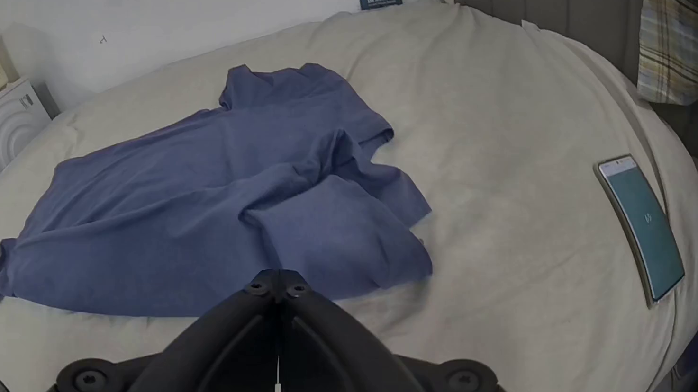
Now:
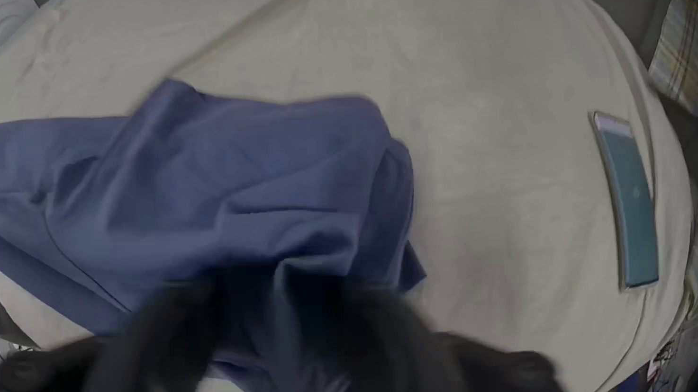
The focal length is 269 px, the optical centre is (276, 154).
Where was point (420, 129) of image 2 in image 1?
[452, 252]
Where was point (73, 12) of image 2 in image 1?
[89, 133]
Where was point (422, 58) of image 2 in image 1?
[441, 177]
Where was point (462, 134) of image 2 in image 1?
[488, 244]
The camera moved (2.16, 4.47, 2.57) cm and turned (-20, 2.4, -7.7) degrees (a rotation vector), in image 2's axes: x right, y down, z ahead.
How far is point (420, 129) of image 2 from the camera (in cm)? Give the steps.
Match in image 1: (452, 252)
Lens distortion: too large to triangulate
Depth ~ 16.4 cm
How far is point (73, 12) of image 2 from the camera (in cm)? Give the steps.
Match in image 1: (89, 133)
Lens distortion: too large to triangulate
Depth ~ 52.9 cm
